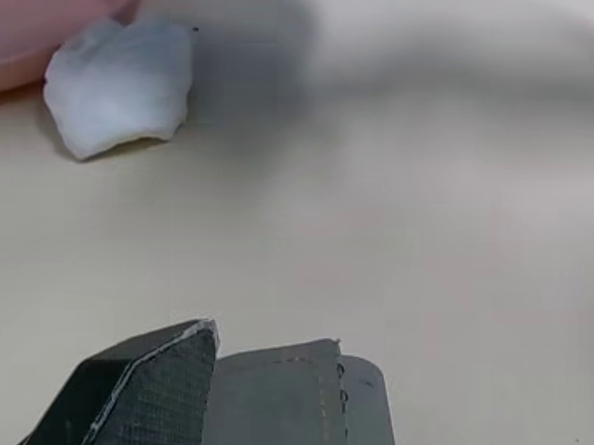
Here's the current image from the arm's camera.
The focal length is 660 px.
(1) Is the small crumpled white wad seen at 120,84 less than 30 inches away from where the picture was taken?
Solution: Yes
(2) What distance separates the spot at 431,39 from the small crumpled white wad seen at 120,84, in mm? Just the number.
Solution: 172
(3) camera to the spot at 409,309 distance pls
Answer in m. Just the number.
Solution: 0.235
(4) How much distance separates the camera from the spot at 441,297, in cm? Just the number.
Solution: 23.8
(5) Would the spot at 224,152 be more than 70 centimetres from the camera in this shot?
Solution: No
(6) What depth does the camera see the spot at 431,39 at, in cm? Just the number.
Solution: 38.1
